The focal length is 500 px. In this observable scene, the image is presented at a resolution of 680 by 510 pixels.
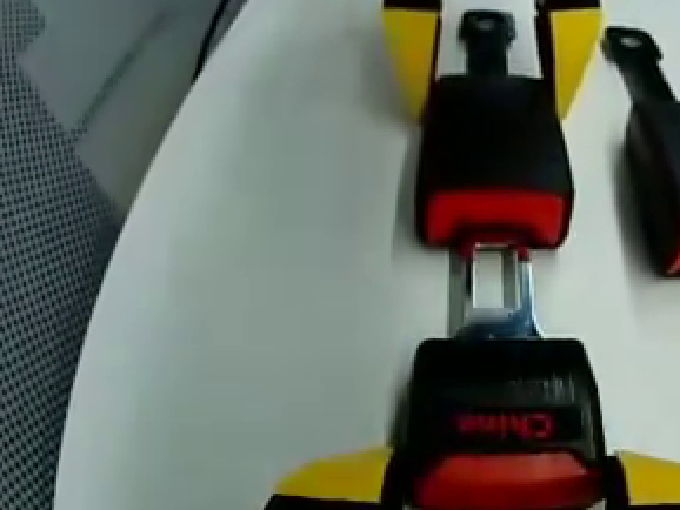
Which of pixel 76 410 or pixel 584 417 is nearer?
pixel 584 417

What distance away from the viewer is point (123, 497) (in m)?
0.15

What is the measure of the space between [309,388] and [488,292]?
0.07 metres

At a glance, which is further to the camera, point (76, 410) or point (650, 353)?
point (76, 410)

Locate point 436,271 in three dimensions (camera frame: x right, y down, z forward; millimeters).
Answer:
(33, 6, 168)

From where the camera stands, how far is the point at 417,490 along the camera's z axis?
10.7cm

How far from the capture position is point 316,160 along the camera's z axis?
0.21 m

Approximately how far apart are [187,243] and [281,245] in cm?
4.2

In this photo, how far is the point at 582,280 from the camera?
155mm

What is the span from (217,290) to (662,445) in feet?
0.52

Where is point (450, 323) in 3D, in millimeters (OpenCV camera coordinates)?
(35, 22, 156)

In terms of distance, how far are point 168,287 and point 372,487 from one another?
0.12 meters

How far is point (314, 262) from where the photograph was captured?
0.18 m

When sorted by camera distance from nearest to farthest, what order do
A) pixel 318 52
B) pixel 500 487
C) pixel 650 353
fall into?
pixel 500 487, pixel 650 353, pixel 318 52

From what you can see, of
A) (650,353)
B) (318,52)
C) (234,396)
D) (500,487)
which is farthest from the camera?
(318,52)

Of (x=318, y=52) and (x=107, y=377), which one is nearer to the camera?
(x=107, y=377)

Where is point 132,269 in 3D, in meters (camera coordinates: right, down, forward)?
(-0.088, 0.007, 0.197)

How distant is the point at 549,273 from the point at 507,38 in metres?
0.14

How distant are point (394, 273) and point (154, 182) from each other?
0.408 ft

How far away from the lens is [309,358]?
0.16 m

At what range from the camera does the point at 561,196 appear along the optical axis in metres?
0.14

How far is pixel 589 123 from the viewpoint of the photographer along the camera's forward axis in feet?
0.63

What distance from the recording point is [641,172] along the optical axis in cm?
15.6
